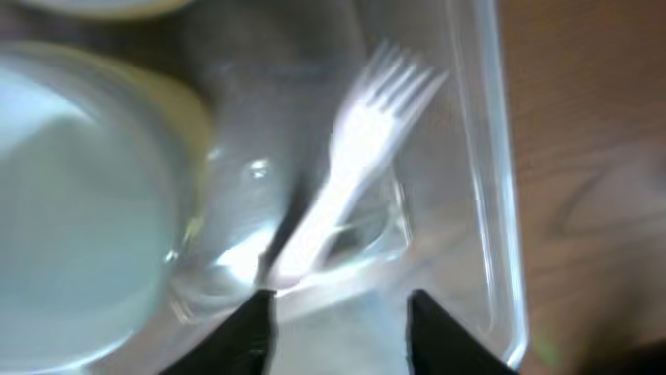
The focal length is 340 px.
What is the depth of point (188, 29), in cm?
17.1
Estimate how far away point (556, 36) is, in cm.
20.7
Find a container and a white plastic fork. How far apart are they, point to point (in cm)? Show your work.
Container: pixel (489, 188), depth ≈ 23.2 cm
White plastic fork: pixel (354, 166), depth ≈ 20.9 cm
Offset in the image plane ≈ 9.5 cm
Depth offset = 23.2 - 20.9 = 2.3 cm
Total distance = sqrt(offset in the image plane^2 + depth offset^2) = sqrt(9.5^2 + 2.3^2) = 9.8 cm
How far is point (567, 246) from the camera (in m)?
0.260
